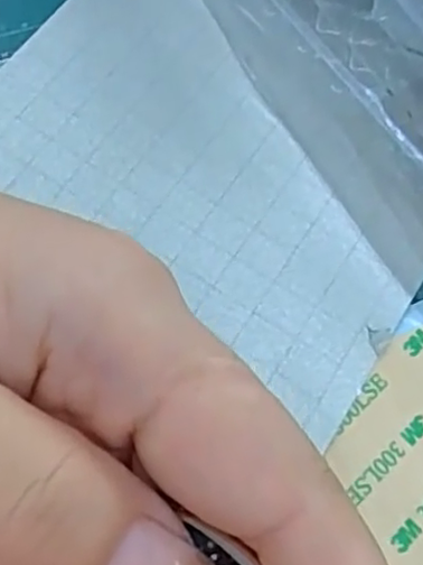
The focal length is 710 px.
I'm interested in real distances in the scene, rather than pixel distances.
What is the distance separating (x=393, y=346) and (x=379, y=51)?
0.290ft

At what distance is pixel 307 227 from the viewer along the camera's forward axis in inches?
7.41

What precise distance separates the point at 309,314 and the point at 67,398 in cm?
9.1

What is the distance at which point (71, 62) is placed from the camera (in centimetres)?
20.0

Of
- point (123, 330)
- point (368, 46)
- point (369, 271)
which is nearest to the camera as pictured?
point (123, 330)

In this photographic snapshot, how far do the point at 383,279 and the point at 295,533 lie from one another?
0.10 metres

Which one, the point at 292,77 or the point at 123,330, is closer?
the point at 123,330

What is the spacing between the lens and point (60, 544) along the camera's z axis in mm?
91

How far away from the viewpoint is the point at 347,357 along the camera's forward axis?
17.5 cm

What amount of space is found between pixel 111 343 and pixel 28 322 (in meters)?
0.01

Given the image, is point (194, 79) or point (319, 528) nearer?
point (319, 528)

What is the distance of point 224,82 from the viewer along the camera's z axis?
0.659 feet

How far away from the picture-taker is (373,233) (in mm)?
190

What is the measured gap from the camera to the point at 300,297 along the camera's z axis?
181 millimetres

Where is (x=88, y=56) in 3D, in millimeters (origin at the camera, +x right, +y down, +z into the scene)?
(-36, -66, 201)

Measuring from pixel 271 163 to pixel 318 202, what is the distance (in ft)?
0.06

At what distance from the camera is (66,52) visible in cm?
20.1

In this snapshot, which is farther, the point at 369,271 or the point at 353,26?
the point at 353,26

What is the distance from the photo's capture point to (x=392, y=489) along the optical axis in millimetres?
168

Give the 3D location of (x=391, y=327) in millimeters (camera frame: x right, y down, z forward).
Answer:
(44, 11, 178)

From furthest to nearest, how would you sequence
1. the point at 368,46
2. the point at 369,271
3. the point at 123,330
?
1. the point at 368,46
2. the point at 369,271
3. the point at 123,330

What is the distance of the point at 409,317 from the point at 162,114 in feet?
0.28

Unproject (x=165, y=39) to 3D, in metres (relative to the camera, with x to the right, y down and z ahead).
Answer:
(-0.014, -0.072, 0.204)
